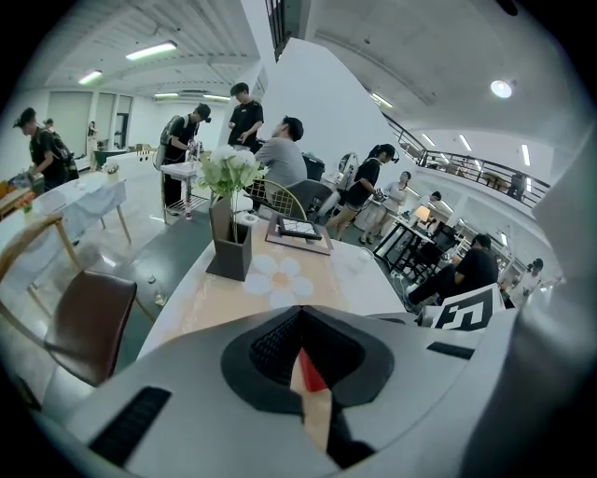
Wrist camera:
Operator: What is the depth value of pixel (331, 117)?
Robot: 229.9 centimeters
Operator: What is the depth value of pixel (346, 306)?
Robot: 32.5 centimeters
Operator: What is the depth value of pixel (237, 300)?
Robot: 25.1 centimeters
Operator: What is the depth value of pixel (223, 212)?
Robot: 24.6 centimeters
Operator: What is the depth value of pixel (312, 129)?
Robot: 240.1 centimeters
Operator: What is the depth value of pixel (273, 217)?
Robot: 52.3 centimeters
